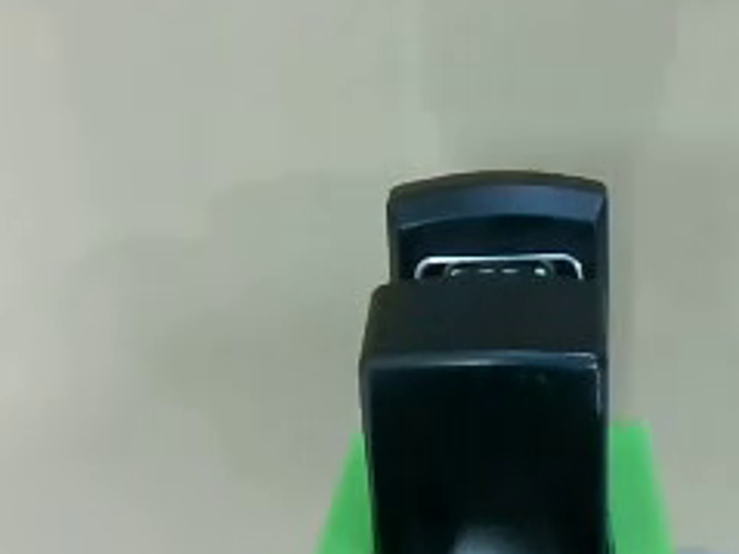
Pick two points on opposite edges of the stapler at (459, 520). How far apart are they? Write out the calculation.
Physical size: about 2.7 cm
Opposite edges: (372, 522), (610, 517)
Apparent size = sqrt((610 - 372)^2 + (522 - 517)^2) = 238 px
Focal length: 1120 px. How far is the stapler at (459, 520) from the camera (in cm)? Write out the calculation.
Depth = focal length * physical size / apparent size = 1120 * 2.7 / 238 = 12.7 cm
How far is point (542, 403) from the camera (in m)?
0.120
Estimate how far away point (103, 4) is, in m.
0.209
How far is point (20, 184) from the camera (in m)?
0.219
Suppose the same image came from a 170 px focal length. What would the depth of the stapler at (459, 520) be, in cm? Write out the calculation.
Depth = focal length * physical size / apparent size = 170 * 2.7 / 238 = 1.9 cm
